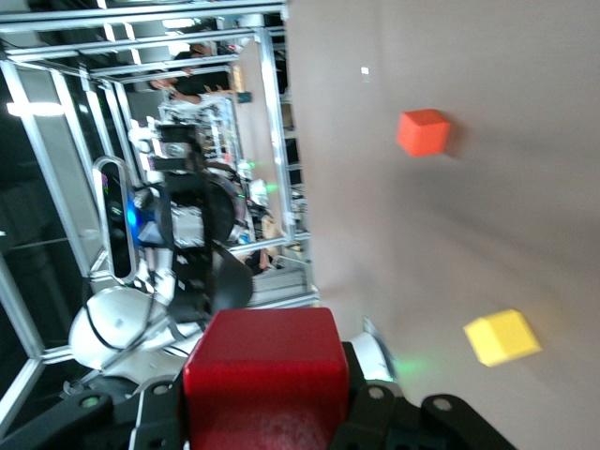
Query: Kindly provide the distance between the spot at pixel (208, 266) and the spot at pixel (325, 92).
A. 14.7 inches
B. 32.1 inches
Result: B
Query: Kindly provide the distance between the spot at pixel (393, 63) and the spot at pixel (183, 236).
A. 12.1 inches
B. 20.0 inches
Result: B
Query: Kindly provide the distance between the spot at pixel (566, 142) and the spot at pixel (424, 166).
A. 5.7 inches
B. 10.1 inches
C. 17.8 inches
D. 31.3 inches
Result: B
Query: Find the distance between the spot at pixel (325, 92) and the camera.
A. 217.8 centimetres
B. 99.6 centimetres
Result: B
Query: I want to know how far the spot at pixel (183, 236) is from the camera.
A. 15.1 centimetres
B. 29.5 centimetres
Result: B
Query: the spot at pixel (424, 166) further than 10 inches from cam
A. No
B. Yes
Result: B
